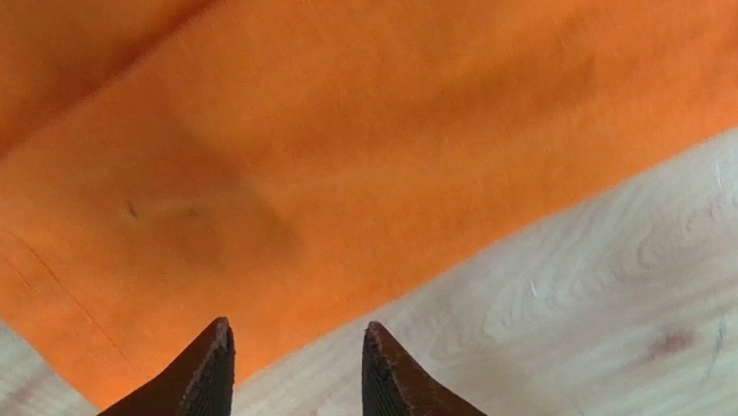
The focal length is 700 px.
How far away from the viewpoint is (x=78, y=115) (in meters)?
0.152

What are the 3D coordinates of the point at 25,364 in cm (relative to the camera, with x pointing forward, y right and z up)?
(20.2, -10.6, -4.8)

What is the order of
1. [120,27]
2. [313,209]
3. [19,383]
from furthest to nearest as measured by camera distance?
[19,383]
[313,209]
[120,27]

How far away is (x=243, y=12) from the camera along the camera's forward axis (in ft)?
0.479

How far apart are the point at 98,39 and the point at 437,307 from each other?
0.126m

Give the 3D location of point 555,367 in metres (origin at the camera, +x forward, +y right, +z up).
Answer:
(0.247, 0.064, -0.056)

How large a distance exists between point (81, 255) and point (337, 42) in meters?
0.087

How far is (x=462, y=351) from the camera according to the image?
0.233 m

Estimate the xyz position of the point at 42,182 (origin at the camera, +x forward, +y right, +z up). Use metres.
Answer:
(0.158, -0.077, 0.006)

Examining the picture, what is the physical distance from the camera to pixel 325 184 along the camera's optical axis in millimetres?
176

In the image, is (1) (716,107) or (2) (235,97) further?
(1) (716,107)

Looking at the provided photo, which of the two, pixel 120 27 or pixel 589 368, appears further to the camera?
pixel 589 368

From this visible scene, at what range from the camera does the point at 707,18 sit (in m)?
0.171

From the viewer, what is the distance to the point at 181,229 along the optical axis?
0.178 meters

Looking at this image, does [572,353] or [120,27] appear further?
[572,353]

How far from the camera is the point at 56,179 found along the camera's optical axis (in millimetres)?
158

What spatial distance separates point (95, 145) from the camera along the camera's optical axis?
0.156 metres

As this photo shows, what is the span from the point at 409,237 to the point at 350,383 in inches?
2.59

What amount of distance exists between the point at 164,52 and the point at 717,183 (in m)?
0.155

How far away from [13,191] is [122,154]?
0.092ft

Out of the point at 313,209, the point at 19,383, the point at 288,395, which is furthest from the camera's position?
the point at 288,395

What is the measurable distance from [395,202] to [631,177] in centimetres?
6.5

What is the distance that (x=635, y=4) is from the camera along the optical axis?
0.537 feet
